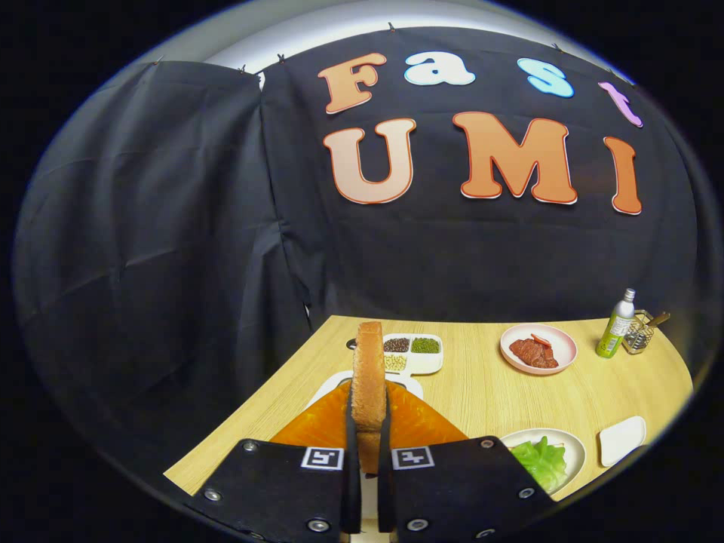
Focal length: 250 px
**Depth to the surface at x=394, y=315, please. Measure in meters.**
0.894 m

**Work out whether the surface at x=283, y=440 or the surface at x=326, y=259 is the more distant one.**
The surface at x=326, y=259

**Find the distance between the surface at x=341, y=103 and the camera. Measure in meters.**
0.684 m

**Depth of the surface at x=556, y=369 from the viewer, in meters?**
0.356 m

**distance from camera to the surface at x=215, y=405, in meters?**
0.631 m

**Does the surface at x=449, y=142 sit beyond the 0.38 m mark from the camera? (Y/N)**
Y

